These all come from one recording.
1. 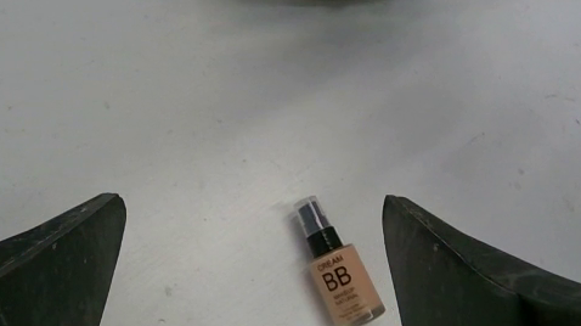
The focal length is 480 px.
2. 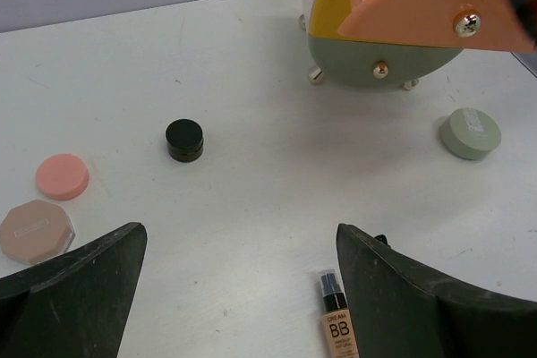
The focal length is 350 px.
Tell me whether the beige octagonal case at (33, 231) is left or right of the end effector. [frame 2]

left

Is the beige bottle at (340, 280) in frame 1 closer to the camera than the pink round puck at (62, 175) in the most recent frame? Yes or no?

yes

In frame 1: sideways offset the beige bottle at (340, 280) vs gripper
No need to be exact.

right: 5 centimetres

